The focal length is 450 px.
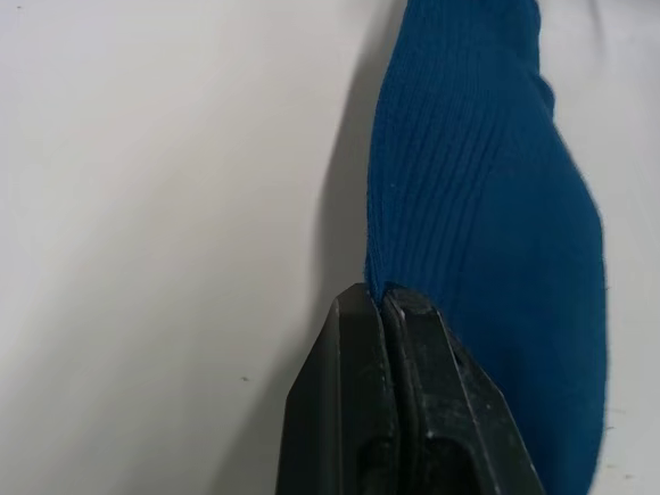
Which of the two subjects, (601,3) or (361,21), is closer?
(361,21)

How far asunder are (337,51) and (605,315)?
14.1 cm

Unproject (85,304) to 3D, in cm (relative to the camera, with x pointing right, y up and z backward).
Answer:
(-6.4, -1.5, -11.7)

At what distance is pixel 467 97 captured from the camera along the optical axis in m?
0.143

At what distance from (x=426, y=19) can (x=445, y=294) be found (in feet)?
0.348

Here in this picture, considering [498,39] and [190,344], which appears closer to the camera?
[190,344]

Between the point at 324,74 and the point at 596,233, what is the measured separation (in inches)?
4.49

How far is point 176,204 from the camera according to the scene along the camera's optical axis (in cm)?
13.8

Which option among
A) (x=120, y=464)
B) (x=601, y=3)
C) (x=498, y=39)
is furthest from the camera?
(x=601, y=3)

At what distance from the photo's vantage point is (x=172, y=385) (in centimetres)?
10.9

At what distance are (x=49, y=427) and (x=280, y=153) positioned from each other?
0.101m

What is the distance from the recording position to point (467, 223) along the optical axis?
11.9 centimetres

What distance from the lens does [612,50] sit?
0.238 metres

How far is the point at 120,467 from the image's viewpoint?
0.323 ft

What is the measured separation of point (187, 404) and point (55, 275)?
2.02 inches

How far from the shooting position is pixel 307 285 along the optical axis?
0.127m

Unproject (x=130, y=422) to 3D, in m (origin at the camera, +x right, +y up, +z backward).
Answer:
(-0.046, -0.040, -0.103)

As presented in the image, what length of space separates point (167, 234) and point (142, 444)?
57mm

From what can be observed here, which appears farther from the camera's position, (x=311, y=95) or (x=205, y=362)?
(x=311, y=95)

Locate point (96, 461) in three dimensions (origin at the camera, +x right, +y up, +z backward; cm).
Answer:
(-5.2, -4.7, -9.8)

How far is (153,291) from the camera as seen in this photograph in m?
0.121

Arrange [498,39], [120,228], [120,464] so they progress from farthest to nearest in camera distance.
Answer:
1. [498,39]
2. [120,228]
3. [120,464]

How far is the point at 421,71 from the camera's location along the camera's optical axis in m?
0.147
